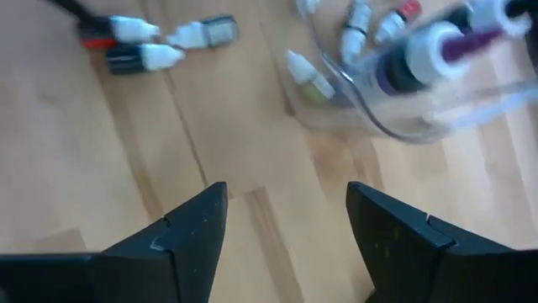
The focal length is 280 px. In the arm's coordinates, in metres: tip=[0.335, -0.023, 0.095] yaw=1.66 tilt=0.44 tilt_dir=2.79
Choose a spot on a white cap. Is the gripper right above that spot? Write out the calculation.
White cap: at (161, 55)
Spot straight below the gripper: (253, 180)
Error right in the image ≈ -0.067 m
Error up in the image ≈ 0.086 m
Image right, in the arm's axes = (cos(yaw), sin(yaw)) = (cos(1.66), sin(1.66)) = (-0.089, 0.996)
Image up, in the arm's axes = (-sin(yaw), cos(yaw)) = (-0.996, -0.089)
Move = error right · image right + error up · image up = -0.067 · (-0.089, 0.996) + 0.086 · (-0.996, -0.089) = (-0.080, -0.074) m
New position = tip + move = (0.335, -0.023) + (-0.080, -0.074) = (0.255, -0.097) m
Length of the move = √((-0.080)² + (-0.074)²) = 0.109 m
Lined up (within 0.02 m)? 0.109 ≥ 0.02, so no
